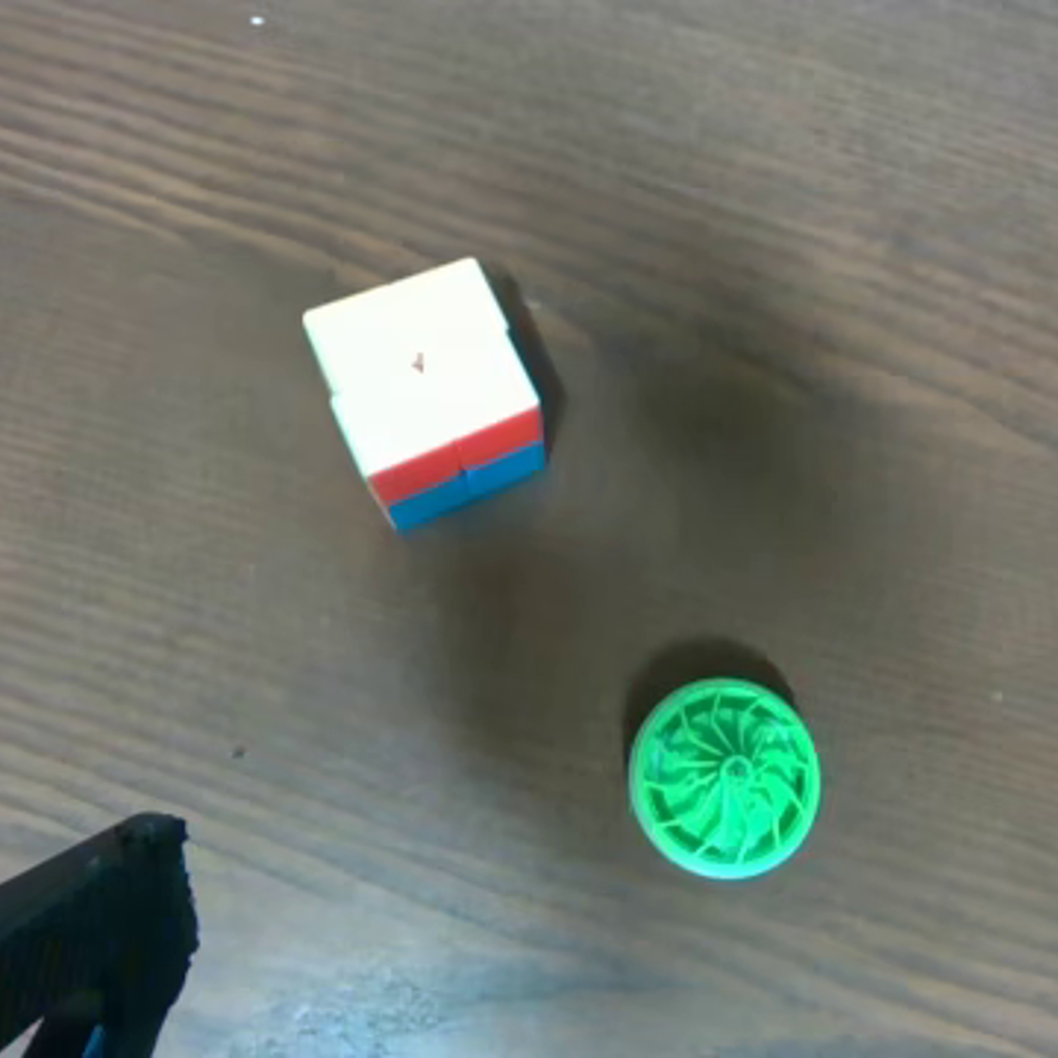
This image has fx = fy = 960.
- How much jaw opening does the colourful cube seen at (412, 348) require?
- 48 mm wide.
